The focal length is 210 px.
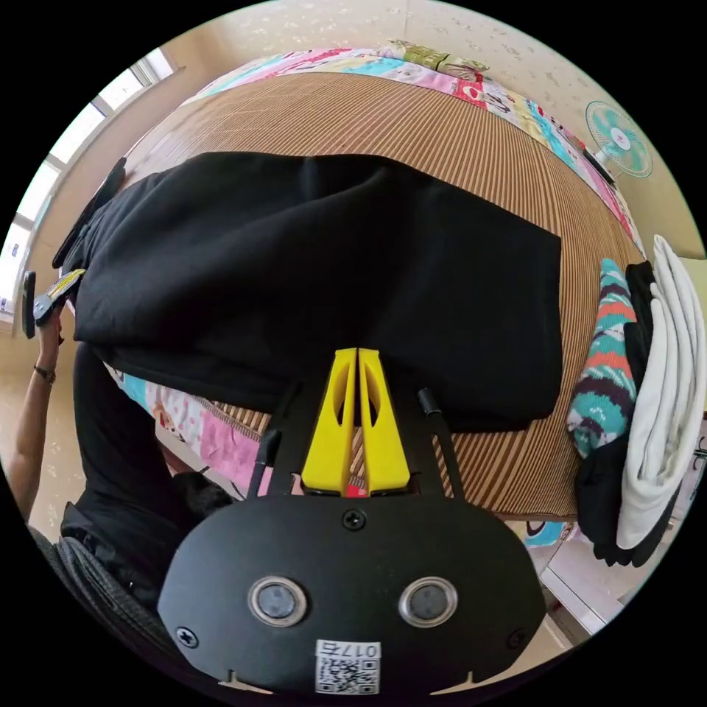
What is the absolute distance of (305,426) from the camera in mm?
77

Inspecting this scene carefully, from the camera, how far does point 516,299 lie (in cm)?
14.4

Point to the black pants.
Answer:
(317, 272)

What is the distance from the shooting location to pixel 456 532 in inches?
1.53

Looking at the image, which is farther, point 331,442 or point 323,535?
point 331,442

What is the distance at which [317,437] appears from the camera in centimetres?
7.2

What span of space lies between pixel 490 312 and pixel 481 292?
1.9cm

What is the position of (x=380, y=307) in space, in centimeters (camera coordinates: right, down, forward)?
(1.9, -3.9, 14.3)

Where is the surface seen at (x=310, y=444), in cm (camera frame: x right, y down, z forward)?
(-1.6, 2.9, 7.0)

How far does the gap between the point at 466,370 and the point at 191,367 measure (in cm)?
21.8

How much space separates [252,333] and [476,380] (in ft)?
0.551

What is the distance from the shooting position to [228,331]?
140 mm

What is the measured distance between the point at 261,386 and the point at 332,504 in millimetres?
114

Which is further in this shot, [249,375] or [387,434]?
[249,375]

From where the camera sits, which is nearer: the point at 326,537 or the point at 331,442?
the point at 326,537

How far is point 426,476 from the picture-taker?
6.0cm

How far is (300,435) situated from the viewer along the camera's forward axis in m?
0.073

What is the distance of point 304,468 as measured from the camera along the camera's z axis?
0.203ft
